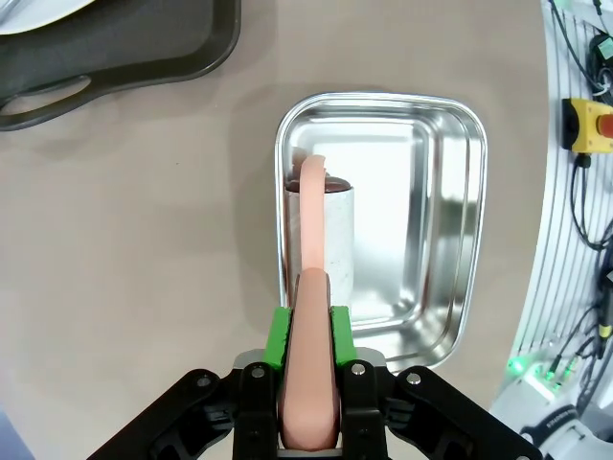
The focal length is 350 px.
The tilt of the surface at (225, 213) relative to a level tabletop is 0°.
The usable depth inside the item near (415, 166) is 6 cm.
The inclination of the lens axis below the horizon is 72°.
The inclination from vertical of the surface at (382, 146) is 87°.
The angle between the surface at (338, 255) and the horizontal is 21°.
